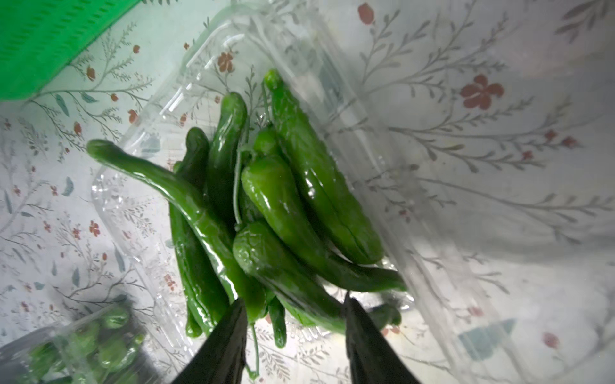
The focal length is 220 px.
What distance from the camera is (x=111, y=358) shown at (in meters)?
0.206

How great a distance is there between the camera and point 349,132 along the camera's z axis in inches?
4.78

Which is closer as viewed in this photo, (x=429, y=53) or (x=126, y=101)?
(x=429, y=53)

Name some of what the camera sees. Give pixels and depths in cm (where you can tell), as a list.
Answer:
- lid [432, 186]: 11.2 cm
- small green peppers [289, 199]
- open container [133, 213]: 19.8 cm

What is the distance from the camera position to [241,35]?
13.2cm

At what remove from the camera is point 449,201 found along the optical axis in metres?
0.111

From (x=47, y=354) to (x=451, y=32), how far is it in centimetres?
38.9

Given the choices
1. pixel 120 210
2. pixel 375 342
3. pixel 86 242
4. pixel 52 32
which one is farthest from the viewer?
pixel 86 242

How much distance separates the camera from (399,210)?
12.0 cm

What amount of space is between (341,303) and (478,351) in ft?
0.285

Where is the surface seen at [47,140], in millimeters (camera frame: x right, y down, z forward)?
(-261, -47, 224)

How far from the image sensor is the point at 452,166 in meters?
0.108

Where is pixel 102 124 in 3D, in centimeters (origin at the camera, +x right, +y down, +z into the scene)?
(-17.2, -5.3, 19.0)

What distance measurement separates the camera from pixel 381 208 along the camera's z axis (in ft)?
0.403

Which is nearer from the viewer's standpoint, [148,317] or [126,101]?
[126,101]

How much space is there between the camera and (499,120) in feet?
0.323

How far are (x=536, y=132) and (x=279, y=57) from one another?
0.426ft

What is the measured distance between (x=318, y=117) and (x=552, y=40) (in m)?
0.101
